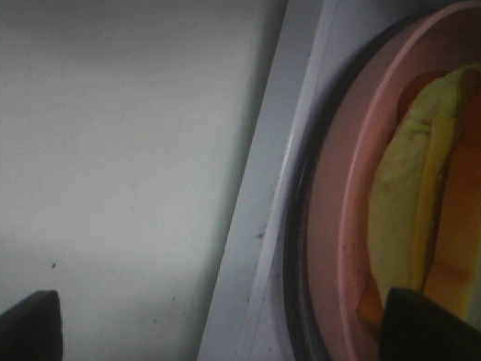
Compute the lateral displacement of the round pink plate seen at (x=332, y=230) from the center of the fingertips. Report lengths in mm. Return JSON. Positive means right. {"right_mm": 45}
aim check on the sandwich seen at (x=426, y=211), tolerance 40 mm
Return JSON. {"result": false}
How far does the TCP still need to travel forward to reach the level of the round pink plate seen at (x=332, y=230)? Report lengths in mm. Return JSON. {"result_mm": 64}
